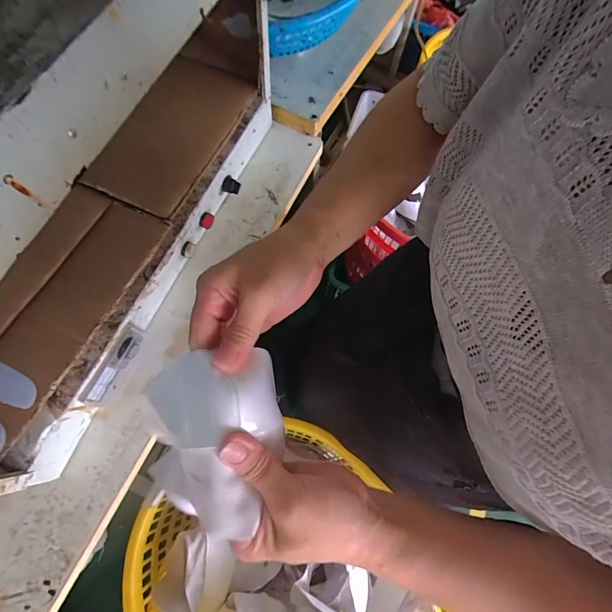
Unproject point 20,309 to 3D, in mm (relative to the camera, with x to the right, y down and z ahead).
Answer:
(-411, 6, 498)

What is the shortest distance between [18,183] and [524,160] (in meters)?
0.36

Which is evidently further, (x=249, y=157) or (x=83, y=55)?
(x=249, y=157)

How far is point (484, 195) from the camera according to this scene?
21.1cm

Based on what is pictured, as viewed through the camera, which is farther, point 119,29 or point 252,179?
point 252,179

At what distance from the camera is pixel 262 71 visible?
0.61 meters

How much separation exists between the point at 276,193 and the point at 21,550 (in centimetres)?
69.6

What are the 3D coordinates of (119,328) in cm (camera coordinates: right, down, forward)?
(-27.7, 3.3, 51.1)

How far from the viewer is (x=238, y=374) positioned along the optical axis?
23.0 cm

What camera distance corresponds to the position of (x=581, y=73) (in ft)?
0.53

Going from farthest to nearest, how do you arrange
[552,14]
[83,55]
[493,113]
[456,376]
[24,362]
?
[24,362], [83,55], [456,376], [493,113], [552,14]

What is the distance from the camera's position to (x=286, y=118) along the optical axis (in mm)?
736

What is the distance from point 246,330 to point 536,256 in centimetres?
17.9

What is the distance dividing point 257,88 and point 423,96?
1.573 ft

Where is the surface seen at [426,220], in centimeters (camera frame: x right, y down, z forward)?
(10.5, -7.4, 30.1)

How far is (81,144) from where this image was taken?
319 mm

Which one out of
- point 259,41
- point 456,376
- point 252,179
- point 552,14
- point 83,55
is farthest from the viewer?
point 252,179

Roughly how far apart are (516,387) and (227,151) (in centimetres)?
59.1

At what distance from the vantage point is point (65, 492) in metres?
0.51

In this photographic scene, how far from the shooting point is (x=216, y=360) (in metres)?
0.23

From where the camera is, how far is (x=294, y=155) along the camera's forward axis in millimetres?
731

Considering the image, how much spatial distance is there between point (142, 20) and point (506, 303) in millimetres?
413

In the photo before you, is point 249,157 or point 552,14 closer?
point 552,14
